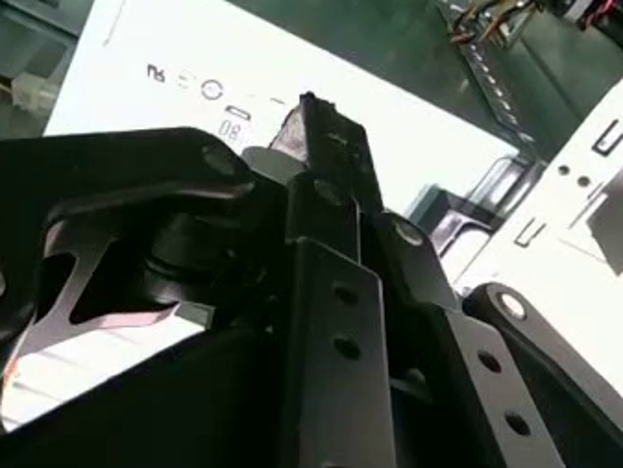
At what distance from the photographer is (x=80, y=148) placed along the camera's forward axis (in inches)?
3.95

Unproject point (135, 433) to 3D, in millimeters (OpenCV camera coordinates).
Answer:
(-17, 19, 71)

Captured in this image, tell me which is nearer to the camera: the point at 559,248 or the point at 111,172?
the point at 111,172

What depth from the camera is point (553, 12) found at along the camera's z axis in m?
0.237

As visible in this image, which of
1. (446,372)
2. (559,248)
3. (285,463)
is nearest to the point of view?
(285,463)

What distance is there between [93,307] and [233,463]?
0.041 m

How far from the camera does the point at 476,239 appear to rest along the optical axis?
23.2cm

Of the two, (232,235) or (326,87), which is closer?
(232,235)

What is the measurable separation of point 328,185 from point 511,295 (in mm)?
35

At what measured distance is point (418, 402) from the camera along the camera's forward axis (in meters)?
0.094

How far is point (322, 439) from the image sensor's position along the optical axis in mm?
70

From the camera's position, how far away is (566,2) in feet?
0.678

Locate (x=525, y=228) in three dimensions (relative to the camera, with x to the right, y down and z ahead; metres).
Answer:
(0.065, -0.002, 0.228)

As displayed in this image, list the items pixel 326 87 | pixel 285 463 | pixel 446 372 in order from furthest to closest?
pixel 326 87, pixel 446 372, pixel 285 463

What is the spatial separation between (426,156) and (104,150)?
5.58 inches

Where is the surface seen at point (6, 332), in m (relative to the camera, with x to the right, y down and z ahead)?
(-0.030, 0.010, 0.071)

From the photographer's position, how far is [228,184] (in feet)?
0.361

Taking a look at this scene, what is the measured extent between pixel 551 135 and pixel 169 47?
0.128 meters

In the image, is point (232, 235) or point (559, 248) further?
point (559, 248)

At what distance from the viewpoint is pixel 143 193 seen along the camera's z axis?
0.326 feet

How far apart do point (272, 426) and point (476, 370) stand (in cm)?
3.0

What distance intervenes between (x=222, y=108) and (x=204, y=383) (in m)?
0.148

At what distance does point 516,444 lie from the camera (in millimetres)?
81
